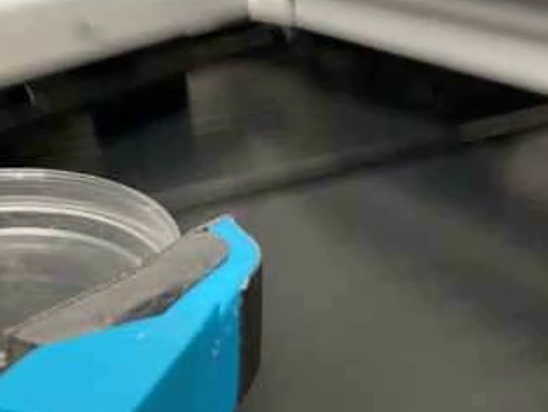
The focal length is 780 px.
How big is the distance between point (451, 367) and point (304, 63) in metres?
0.274

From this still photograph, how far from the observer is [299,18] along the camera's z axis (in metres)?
0.402

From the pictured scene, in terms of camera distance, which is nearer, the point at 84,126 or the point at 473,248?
the point at 473,248

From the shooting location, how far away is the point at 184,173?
0.324 meters

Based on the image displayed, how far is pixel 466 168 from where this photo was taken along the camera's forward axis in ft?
1.074

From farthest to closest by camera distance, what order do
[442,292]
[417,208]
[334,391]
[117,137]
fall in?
1. [117,137]
2. [417,208]
3. [442,292]
4. [334,391]

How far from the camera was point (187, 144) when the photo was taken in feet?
1.157

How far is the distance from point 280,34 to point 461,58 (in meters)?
0.139

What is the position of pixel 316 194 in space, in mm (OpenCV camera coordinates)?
(17, -4, 307)

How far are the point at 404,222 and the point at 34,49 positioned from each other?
16.4 centimetres

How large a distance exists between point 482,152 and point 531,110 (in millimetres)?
60

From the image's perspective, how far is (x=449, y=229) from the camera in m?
0.283

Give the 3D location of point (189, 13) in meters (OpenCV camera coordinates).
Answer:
(-0.043, -0.098, 0.390)

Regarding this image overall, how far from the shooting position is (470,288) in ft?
0.817

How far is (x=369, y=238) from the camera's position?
277mm

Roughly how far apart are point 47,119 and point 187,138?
6.6cm

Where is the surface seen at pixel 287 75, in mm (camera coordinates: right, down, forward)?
(7, -73, 438)

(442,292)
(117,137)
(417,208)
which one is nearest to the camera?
(442,292)

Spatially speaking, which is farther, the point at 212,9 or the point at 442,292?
the point at 212,9

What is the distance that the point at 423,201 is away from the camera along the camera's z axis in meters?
0.302

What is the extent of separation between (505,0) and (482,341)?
5.42 inches

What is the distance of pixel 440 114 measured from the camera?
1.254 ft
